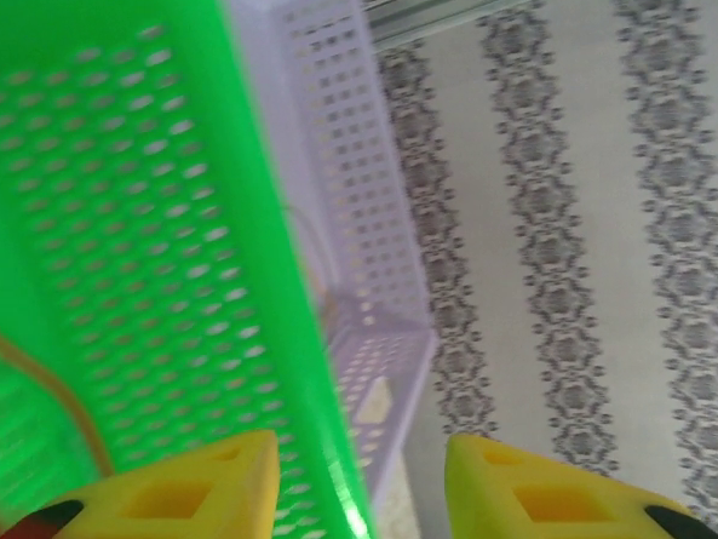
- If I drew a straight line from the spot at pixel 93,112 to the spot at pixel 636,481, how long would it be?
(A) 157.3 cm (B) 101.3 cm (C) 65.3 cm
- C
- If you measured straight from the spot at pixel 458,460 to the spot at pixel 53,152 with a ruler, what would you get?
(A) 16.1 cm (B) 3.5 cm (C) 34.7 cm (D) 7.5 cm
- A
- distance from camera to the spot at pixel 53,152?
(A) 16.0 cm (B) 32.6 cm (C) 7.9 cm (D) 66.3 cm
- A
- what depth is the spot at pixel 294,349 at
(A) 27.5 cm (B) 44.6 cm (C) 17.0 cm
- C
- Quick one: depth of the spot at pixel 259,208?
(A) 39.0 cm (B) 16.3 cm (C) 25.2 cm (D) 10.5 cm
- B
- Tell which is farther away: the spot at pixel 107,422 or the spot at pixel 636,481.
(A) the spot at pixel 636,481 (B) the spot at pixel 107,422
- A
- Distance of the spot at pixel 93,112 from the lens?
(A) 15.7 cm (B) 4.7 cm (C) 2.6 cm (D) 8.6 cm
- A
